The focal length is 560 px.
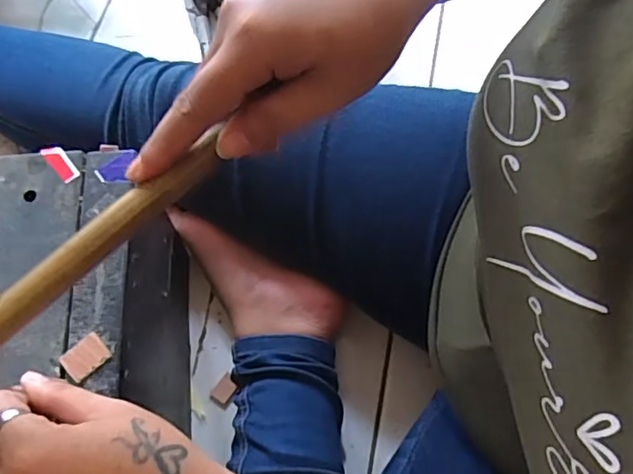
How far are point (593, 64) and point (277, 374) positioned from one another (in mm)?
340

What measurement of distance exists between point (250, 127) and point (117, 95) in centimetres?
32.0

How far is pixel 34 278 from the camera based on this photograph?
0.226 m

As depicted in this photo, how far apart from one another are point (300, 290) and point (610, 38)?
336mm

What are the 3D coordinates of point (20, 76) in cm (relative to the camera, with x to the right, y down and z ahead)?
(-28.5, -15.4, 54.0)

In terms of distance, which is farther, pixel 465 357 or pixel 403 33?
pixel 465 357

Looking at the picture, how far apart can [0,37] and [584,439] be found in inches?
24.52

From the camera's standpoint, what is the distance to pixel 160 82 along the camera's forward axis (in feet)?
1.556

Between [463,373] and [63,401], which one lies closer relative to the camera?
[63,401]

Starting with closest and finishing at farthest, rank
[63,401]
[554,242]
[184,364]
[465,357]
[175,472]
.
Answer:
1. [554,242]
2. [175,472]
3. [63,401]
4. [465,357]
5. [184,364]

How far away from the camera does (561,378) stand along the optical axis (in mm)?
198

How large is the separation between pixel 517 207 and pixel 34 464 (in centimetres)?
22.3

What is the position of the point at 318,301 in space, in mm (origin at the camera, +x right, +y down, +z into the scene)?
(2, 56, 487)

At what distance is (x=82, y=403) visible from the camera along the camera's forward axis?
276mm

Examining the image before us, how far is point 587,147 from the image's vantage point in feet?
0.639

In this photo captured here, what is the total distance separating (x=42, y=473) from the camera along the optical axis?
23.1cm

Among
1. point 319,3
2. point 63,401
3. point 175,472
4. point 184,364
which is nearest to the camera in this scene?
point 319,3

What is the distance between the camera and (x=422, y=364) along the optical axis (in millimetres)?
526

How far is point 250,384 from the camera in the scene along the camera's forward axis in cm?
46.7

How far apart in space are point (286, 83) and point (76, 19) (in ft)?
1.821

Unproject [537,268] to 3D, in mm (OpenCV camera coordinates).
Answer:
(83, 12, 210)

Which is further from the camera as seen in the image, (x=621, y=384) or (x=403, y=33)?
(x=403, y=33)

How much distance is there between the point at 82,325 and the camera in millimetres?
332
